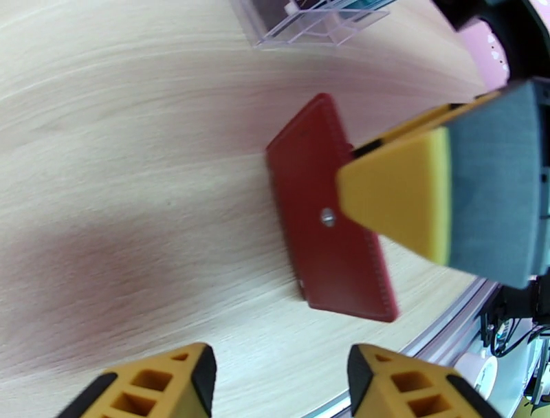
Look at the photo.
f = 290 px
Could you tell me the side and height adjustment to line the gripper up with the card holder at (330,220) (inches)? 0.9 to the right, then 0.8 up
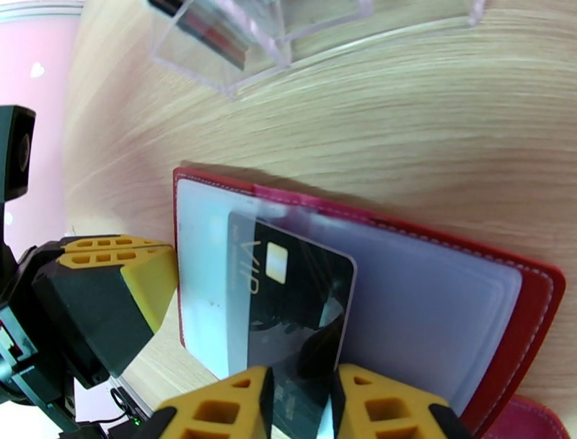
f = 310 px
Could you tell me the side and height adjustment to line the gripper up with the wallet at (534,289) (inches)? 2.1 to the right, then 1.9 up
